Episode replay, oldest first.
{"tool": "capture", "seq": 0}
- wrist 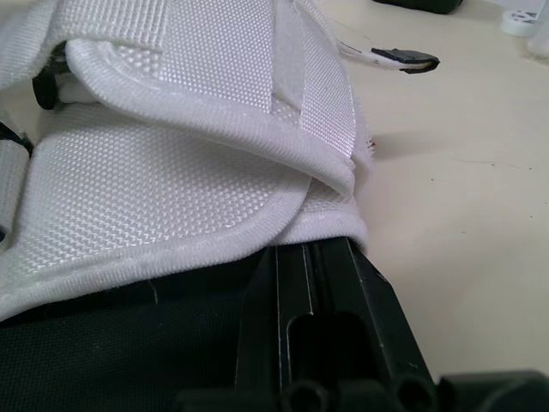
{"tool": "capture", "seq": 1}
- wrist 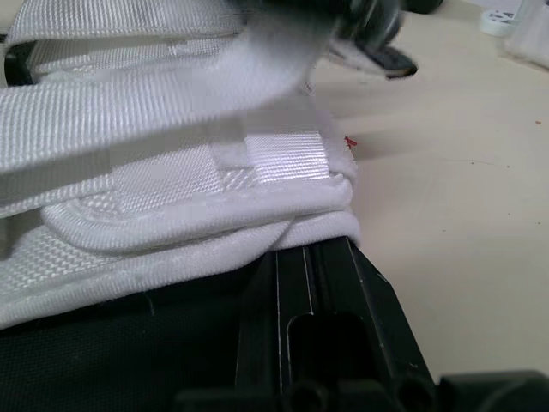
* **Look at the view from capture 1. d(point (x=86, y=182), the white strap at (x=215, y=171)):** 3 centimetres
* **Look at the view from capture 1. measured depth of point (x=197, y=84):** 7 centimetres
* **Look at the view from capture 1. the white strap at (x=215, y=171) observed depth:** 7 centimetres
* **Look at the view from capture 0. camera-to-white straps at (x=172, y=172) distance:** 7 centimetres
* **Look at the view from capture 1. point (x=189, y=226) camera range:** 7 centimetres
